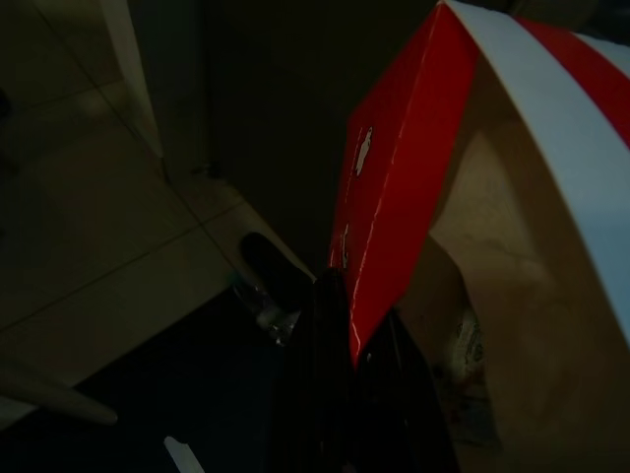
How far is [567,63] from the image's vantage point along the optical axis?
0.077 meters

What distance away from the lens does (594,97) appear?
7.4 centimetres

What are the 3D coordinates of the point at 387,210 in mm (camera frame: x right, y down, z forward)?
(13, -4, 73)

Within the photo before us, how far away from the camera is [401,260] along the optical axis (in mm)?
74

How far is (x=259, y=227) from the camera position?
96.9 centimetres

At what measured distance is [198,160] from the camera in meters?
0.996

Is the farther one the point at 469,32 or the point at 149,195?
the point at 149,195

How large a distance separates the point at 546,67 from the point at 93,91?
1.259 meters

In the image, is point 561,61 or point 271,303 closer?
point 561,61

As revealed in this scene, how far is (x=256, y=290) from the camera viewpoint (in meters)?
0.878

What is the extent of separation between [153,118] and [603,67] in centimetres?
88.3

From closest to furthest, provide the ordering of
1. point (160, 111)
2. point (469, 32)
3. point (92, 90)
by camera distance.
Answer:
point (469, 32), point (160, 111), point (92, 90)

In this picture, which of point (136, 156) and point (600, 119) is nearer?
point (600, 119)

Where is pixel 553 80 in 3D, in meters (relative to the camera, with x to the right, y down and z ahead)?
(0.043, -0.028, 0.073)

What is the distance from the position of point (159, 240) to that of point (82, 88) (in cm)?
52.9

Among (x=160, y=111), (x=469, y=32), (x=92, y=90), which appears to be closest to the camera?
(x=469, y=32)

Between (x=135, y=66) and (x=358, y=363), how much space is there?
0.843 m

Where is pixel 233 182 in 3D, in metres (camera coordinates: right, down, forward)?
(-0.205, -0.126, 0.985)

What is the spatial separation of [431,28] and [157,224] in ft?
3.101

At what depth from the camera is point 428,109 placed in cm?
7.1

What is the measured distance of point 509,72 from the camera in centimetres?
6.9

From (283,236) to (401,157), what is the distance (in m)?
0.868

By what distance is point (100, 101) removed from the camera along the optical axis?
1.076 m
